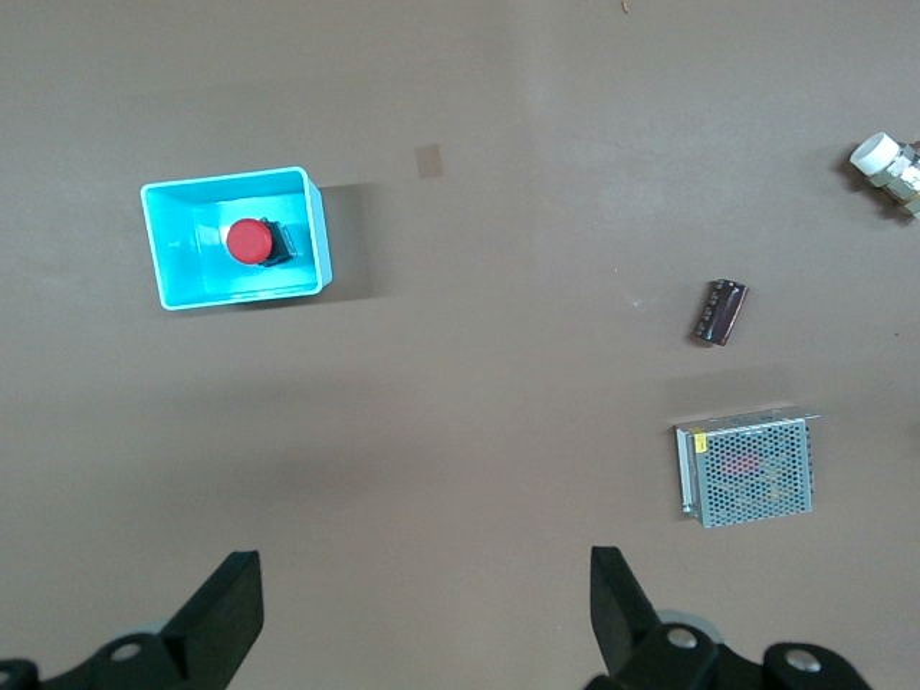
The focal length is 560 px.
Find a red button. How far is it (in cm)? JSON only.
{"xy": [250, 243], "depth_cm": 46.7}
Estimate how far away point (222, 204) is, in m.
0.538
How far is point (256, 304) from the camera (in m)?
0.556
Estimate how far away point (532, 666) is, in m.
0.613
